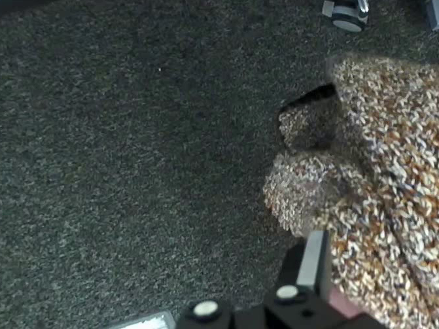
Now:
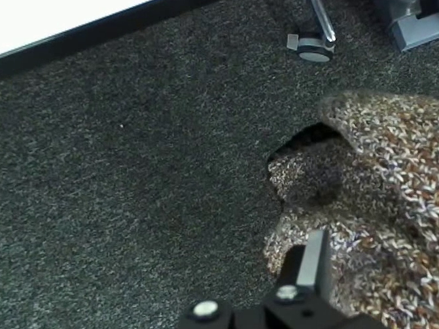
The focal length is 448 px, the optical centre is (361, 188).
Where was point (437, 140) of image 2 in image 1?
[402, 94]
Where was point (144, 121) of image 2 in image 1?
[181, 67]
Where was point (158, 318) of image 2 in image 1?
[173, 251]
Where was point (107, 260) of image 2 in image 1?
[133, 192]
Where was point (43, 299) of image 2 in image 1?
[73, 218]
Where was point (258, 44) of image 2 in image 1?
[296, 7]
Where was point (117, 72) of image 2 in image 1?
[161, 18]
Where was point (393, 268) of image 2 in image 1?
[346, 193]
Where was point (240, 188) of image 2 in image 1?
[261, 143]
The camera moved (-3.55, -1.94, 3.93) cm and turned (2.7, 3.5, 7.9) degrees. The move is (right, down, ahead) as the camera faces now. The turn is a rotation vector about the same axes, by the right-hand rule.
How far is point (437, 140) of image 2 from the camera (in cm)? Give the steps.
Same point in image 1: (402, 94)
Lens distortion: small
Corrected for the turn = (402, 94) rotated by (-2.7, -3.5, -7.9) degrees = (363, 113)
Shift in x = 363 - 437 = -74 px
Pixels from centre = 363 - 361 = 2 px
Depth = (focal length * move right - pixels from centre * move ahead) / shift = (448 * (-3.55) - 2 * 3.93) / (-74) = (-1590.4 - 7.86) / (-74) = -1598.26 / (-74) = 21.6 cm
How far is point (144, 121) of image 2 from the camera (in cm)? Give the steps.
Same point in image 1: (181, 67)
Lens distortion: small
Corrected for the turn = (181, 67) rotated by (-2.7, -3.5, -7.9) degrees = (137, 114)
Shift in x = 137 - 144 = -7 px, too small to triangulate
Depth by eye ~ 87.8 cm
